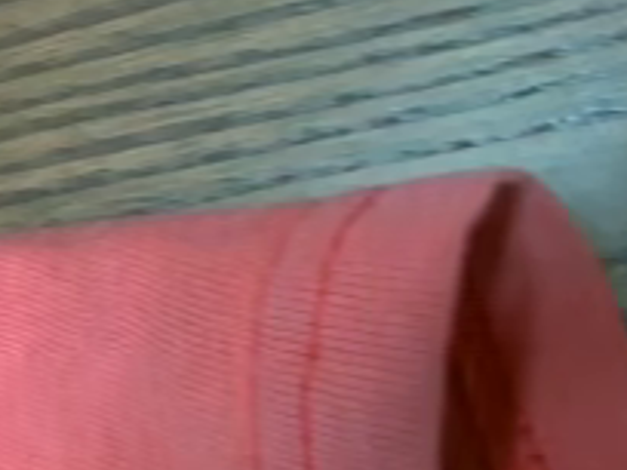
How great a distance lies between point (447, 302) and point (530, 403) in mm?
13

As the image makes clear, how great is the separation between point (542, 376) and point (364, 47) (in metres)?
0.040

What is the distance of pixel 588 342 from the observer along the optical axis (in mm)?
97

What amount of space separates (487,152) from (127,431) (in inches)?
1.87

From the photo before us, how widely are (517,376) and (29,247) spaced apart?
5.6 centimetres

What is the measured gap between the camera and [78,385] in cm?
10.6

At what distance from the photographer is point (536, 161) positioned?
0.339ft

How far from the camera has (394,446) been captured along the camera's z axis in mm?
93

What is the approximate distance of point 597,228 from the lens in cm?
10.1

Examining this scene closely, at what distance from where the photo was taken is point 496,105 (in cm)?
10.5

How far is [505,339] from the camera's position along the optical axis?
0.314 feet

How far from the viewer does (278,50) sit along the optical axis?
0.369 feet

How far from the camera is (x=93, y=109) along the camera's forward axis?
0.118 meters

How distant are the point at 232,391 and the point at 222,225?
0.68 inches

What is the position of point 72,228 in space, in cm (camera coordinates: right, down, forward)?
(-2.8, -0.1, 11.4)

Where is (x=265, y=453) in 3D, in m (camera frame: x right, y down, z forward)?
(-0.005, 0.021, 0.097)

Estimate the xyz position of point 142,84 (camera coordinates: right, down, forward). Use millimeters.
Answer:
(-20, -18, 117)
